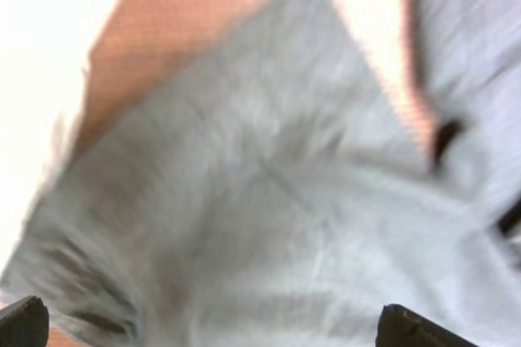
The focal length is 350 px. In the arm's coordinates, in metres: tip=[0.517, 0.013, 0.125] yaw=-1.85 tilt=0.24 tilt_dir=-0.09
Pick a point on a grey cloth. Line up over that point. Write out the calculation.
Grey cloth: at (252, 217)
Where the gripper would land: (222, 203)
Offset right in the image ≈ 0.019 m
Offset up in the image ≈ -0.009 m
Image right, in the arm's axes = (cos(yaw), sin(yaw)) = (cos(-1.85), sin(-1.85)) = (-0.276, -0.961)
Image up, in the arm's axes = (-sin(yaw), cos(yaw)) = (0.961, -0.276)
Move = offset right × image right + offset up × image up = 0.019 × (-0.276, -0.961) + (-0.009) × (0.961, -0.276) = (-0.014, -0.016) m
Goal = tip + move = (0.517, 0.013) + (-0.014, -0.016) = (0.503, -0.003) m
Length of the move = √((-0.014)² + (-0.016)²) = 0.021 m
Already lined up (within 0.02 m)? 0.021 ≥ 0.02, so no
